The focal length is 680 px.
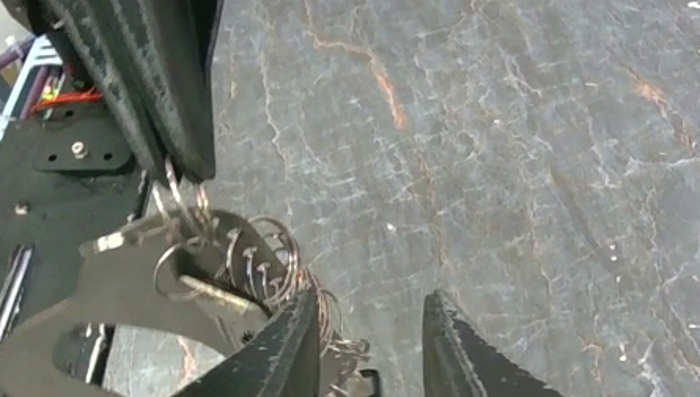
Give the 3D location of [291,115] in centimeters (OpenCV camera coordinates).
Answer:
(-4.0, -5.7, 47.9)

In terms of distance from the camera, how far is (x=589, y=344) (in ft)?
1.17

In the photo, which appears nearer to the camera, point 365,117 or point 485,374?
point 485,374

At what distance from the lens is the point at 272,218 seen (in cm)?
42.8

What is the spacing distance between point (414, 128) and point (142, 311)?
32.1cm

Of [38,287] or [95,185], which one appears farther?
[95,185]

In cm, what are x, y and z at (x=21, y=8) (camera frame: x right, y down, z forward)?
(-19.2, -11.1, 40.9)

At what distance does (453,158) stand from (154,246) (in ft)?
1.03

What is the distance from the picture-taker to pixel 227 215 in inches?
6.15

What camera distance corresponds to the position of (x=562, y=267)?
0.39m

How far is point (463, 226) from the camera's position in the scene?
0.41 metres

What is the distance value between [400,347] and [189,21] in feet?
0.83

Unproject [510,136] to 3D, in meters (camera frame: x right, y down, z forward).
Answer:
(0.106, -0.041, 0.445)

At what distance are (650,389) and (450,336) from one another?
27.8cm

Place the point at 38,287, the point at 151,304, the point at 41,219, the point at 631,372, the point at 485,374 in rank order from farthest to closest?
the point at 41,219
the point at 38,287
the point at 631,372
the point at 151,304
the point at 485,374

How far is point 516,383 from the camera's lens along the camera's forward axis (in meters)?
0.09

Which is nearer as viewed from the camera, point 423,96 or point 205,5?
point 205,5

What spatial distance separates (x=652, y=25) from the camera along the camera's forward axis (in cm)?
48.6

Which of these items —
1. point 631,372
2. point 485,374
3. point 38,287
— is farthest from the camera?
point 38,287

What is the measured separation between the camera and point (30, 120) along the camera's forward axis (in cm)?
50.2

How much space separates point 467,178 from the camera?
0.43 meters

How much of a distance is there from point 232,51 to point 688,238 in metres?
0.34

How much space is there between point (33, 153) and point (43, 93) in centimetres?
7.1
